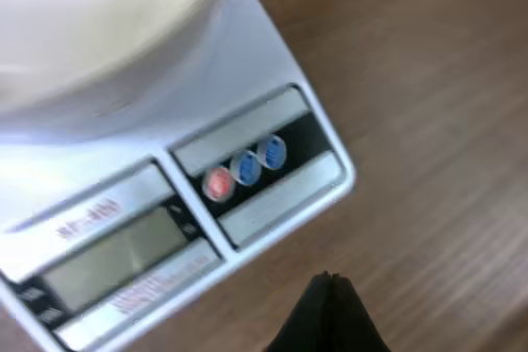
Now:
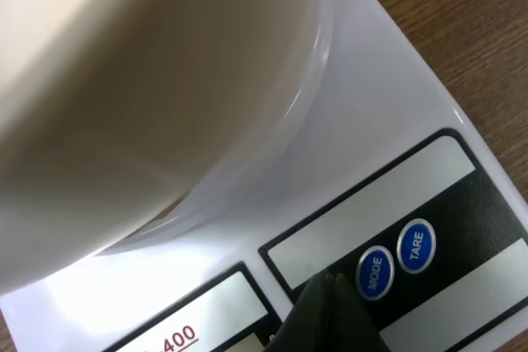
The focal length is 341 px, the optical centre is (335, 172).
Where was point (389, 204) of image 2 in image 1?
[256, 126]
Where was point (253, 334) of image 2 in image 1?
[162, 207]
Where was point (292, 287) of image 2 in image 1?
[191, 175]
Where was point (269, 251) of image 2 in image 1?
[175, 152]
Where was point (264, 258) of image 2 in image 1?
[171, 155]
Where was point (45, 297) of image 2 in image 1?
out of view
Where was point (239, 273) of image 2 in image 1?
[152, 165]
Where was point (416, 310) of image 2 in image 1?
[270, 190]
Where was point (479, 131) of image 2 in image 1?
[313, 91]
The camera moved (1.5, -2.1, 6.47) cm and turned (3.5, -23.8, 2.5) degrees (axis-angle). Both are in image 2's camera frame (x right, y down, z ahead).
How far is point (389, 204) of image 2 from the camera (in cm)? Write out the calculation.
Match in image 1: (256, 126)
Lens distortion: small
With the camera's turn undone = (256, 126) rotated by (-3.5, 23.8, -2.5) degrees = (398, 148)
Shift in y = 148 - 204 = -56 px
Pixels from centre = 148 - 172 = -24 px
Depth = (focal length × move down - pixels from centre × move ahead) / shift = (341 × (-2.1) - (-24) × 6.47) / (-56) = (-716.1 - (-155.28)) / (-56) = -560.82 / (-56) = 10.0 cm
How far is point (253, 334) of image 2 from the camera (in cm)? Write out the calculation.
Match in image 1: (162, 207)
Lens distortion: small
With the camera's turn undone = (162, 207) rotated by (-3.5, 23.8, -2.5) degrees = (318, 227)
Shift in y = 227 - 334 = -107 px
Pixels from centre = 227 - 172 = 55 px
Depth = (focal length × move down - pixels from centre × move ahead) / shift = (341 × (-2.1) - 55 × 6.47) / (-107) = (-716.1 - 355.85) / (-107) = -1071.95 / (-107) = 10.0 cm
